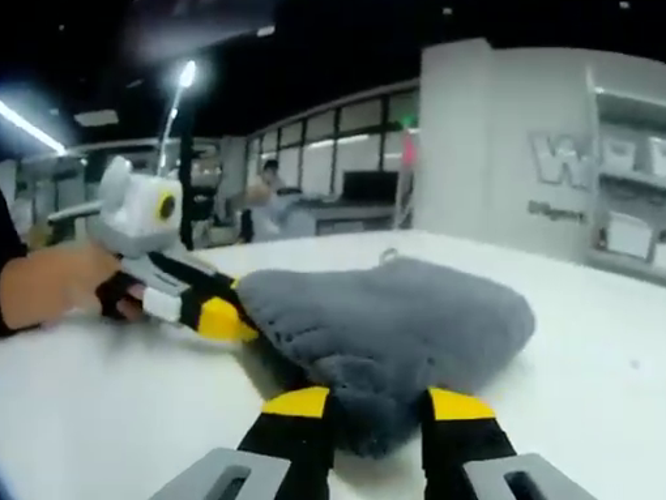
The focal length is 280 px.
Give the depth of the spot at pixel (141, 338) relative to the camera.
A. 0.39 m
B. 0.21 m
C. 1.37 m
D. 0.73 m
Answer: B.
Which is at less depth: the spot at pixel (375, 244) or the spot at pixel (349, 230)?
A. the spot at pixel (349, 230)
B. the spot at pixel (375, 244)
Answer: B.
what is distance of the spot at pixel (529, 183) to the camera
A. 1.11 m
B. 0.63 m
C. 1.94 m
D. 3.41 m
Answer: C.
